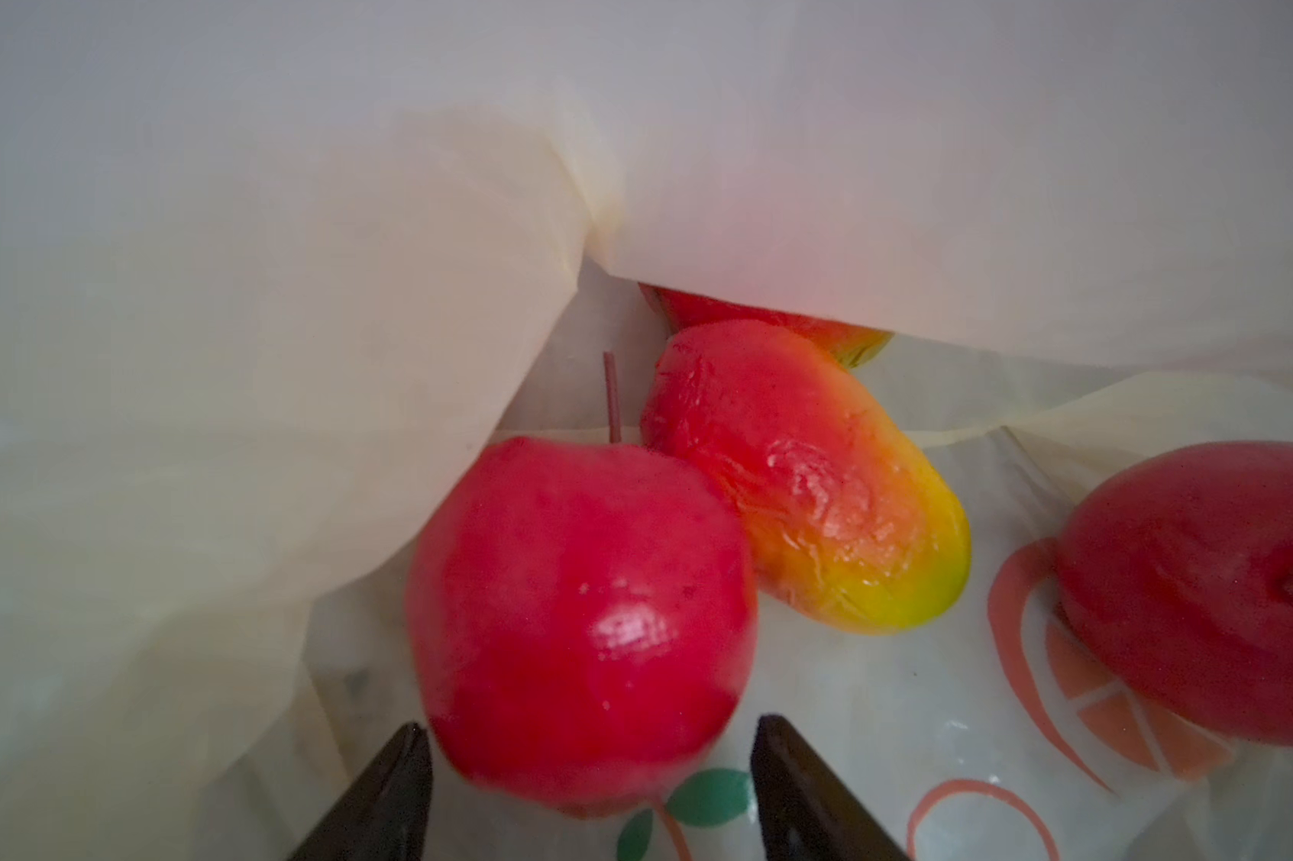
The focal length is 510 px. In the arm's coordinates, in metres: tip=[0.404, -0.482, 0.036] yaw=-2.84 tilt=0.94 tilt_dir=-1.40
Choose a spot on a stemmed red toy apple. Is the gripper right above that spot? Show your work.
Stemmed red toy apple: at (579, 614)
Spot straight below the gripper: (591, 744)
Error right in the picture ~ -0.006 m
Error up in the picture ~ 0.018 m
Picture right, in the arm's axes = (cos(yaw), sin(yaw)) = (cos(-2.84), sin(-2.84)) = (-0.955, -0.297)
Picture up, in the arm's axes = (-sin(yaw), cos(yaw)) = (0.297, -0.955)
Move = error right * picture right + error up * picture up = -0.006 * (-0.955, -0.297) + 0.018 * (0.297, -0.955) = (0.011, -0.015) m
New position = tip + move = (0.404, -0.482) + (0.011, -0.015) = (0.415, -0.497) m
Distance to move = sqrt(0.011**2 + (-0.015)**2) = 0.019 m
Lined up (within 0.02 m)? 0.019 < 0.02, so yes
